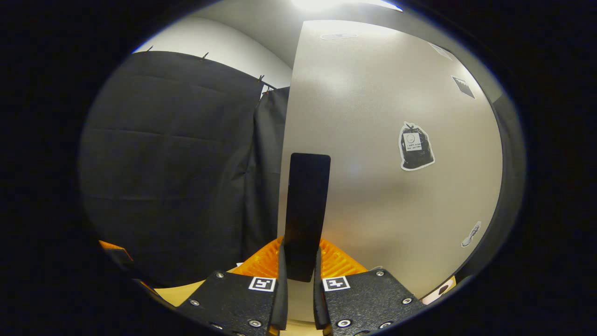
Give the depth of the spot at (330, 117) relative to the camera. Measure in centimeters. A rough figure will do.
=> 16 centimeters.
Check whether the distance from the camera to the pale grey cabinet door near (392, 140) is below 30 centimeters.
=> Yes.
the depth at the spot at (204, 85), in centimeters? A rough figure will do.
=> 46 centimeters.
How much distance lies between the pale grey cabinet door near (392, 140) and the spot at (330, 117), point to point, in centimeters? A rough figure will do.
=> 7 centimeters.
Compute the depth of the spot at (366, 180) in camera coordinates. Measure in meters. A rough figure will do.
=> 0.14 meters.
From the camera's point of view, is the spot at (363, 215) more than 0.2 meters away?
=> No.
